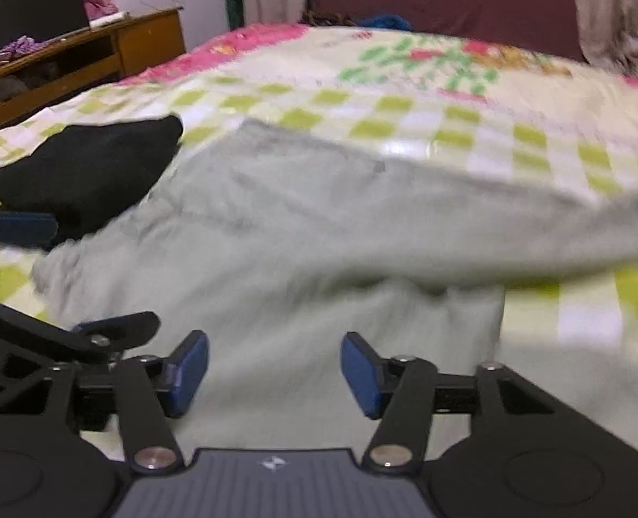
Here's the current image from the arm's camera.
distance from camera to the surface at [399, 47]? 98.8 centimeters or so.
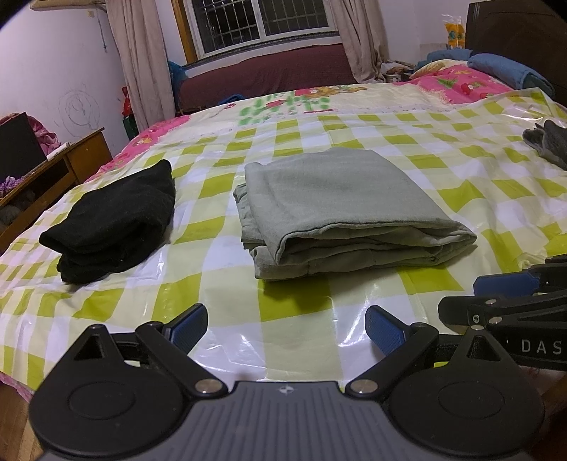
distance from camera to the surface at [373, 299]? 18.1 centimeters or so.
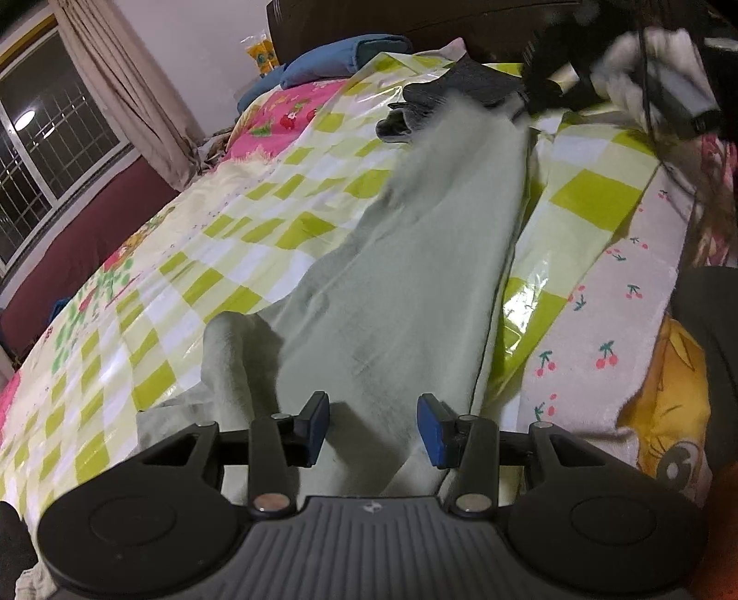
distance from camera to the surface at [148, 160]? 159.2 centimeters or so.
